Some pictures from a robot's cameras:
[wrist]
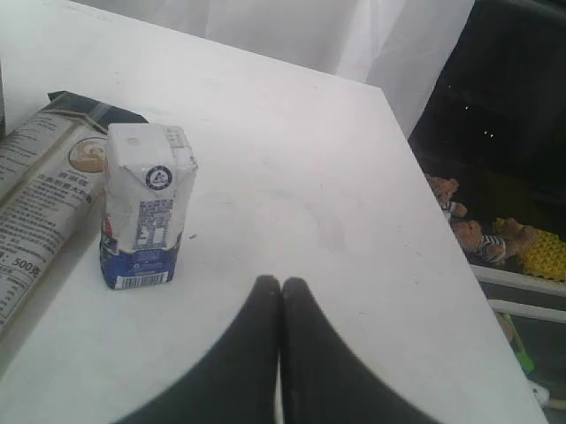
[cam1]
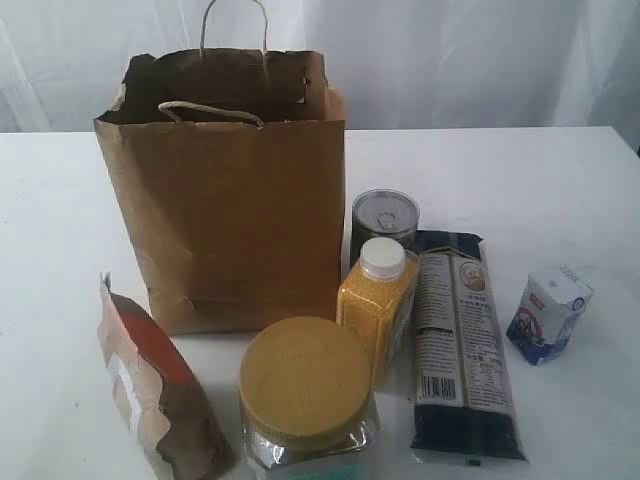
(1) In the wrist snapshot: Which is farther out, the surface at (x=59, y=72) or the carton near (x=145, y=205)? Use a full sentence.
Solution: Of the surface at (x=59, y=72) and the carton near (x=145, y=205), the one with the larger depth is the surface at (x=59, y=72).
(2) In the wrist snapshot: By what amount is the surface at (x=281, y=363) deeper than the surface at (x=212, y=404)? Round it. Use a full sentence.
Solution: The depth of the surface at (x=281, y=363) exceeds that of the surface at (x=212, y=404) by 4 cm.
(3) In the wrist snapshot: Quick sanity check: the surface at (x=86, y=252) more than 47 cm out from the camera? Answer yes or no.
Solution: no
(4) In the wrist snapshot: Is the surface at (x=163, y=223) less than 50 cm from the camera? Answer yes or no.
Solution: yes
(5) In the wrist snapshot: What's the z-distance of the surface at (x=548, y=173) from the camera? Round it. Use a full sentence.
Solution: In camera coordinates, the surface at (x=548, y=173) has a depth of 220 cm.
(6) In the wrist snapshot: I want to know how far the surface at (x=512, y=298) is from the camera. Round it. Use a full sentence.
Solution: The surface at (x=512, y=298) appears at a camera distance of 148 cm.
